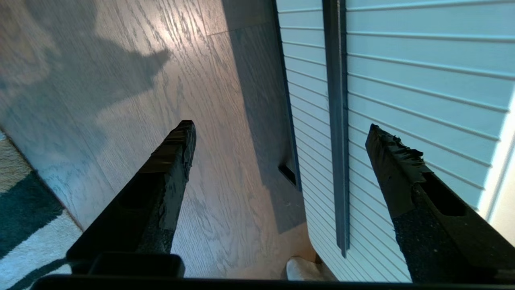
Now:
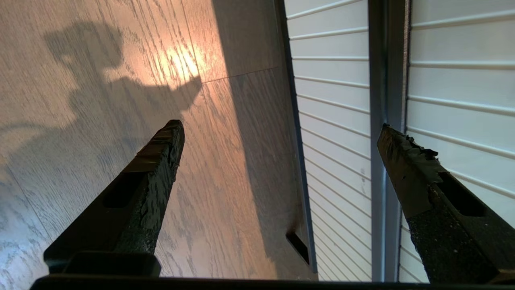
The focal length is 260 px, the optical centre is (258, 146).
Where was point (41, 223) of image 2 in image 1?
[89, 148]
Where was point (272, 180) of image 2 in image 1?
[266, 119]
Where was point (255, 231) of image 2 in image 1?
[253, 163]
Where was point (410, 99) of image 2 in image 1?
[347, 33]
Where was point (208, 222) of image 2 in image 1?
[215, 153]
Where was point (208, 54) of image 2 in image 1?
[211, 11]
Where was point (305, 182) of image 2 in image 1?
[291, 114]
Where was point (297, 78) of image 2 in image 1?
[282, 28]
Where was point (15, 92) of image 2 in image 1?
[65, 43]
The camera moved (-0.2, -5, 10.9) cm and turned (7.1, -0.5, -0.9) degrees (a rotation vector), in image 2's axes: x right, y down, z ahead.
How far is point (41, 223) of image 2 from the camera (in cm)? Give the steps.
In image 1: (89, 148)
Lens distortion: small
With the camera's turn undone = (89, 148) rotated by (-7.1, 0.5, 0.9) degrees = (91, 178)
Disparity in x = 91 - 41 = 50 px
Pixels from centre = 91 - 258 = -167 px
Depth = (focal length × move right - pixels from centre × move ahead) / disparity = (260 × (-0.2) - (-167) × 10.9) / 50 = (-52 - (-1820.3)) / 50 = 1768.3 / 50 = 35.4 cm
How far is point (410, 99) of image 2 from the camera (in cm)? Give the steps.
In image 1: (347, 33)
Lens distortion: small
With the camera's turn undone = (347, 33) rotated by (-7.1, 0.5, 0.9) degrees = (347, 71)
Disparity in x = 347 - 410 = -63 px
Pixels from centre = 347 - 258 = 89 px
Depth = (focal length × move right - pixels from centre × move ahead) / disparity = (260 × (-0.2) - 89 × 10.9) / (-63) = (-52 - 970.1) / (-63) = -1022.1 / (-63) = 16.2 cm
